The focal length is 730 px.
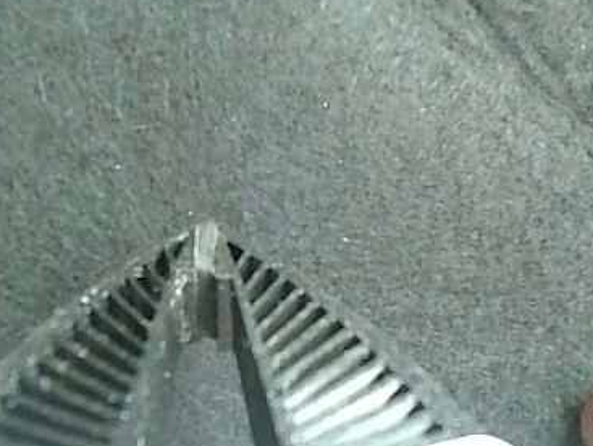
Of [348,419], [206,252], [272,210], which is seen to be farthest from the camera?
[272,210]

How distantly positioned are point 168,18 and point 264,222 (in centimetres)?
5.4

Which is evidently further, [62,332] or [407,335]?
[407,335]

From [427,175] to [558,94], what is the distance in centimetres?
4.4

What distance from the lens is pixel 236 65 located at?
174mm

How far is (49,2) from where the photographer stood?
0.168 meters

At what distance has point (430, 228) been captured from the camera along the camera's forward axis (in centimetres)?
17.8

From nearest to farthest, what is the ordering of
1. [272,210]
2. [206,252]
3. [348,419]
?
[348,419]
[206,252]
[272,210]

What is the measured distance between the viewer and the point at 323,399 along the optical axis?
0.096 m

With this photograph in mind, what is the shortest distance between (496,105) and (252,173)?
0.066 meters

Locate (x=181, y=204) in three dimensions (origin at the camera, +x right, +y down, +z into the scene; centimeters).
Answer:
(-2.6, -0.4, 16.6)

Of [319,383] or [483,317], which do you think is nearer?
[319,383]

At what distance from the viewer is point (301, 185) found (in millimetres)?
173

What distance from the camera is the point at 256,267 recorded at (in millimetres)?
123

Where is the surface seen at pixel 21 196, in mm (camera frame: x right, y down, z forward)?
(-60, -6, 161)

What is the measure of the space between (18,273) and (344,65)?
90mm

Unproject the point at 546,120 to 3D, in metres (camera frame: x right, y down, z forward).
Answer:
(0.065, -0.027, 0.189)

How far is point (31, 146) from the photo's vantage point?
6.40 inches

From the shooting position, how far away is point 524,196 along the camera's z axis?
0.185 metres

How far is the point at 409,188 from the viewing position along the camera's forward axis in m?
0.178

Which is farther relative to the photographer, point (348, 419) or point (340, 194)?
point (340, 194)

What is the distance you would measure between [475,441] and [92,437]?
0.045 metres
